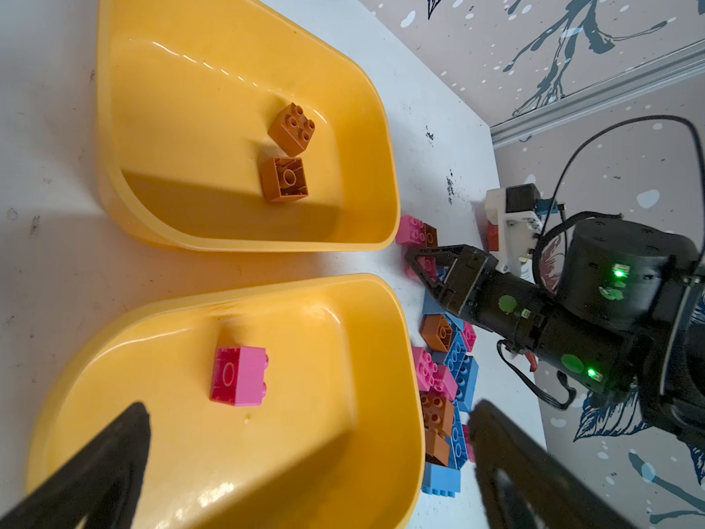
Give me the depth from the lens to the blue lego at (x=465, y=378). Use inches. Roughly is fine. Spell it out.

sixteen inches

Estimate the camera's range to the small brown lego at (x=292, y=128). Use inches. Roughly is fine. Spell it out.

eleven inches

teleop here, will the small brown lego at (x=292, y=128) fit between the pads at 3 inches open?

yes

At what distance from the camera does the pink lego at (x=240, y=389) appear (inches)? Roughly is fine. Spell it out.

eight inches

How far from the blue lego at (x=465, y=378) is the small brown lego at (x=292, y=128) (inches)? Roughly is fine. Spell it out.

fourteen inches

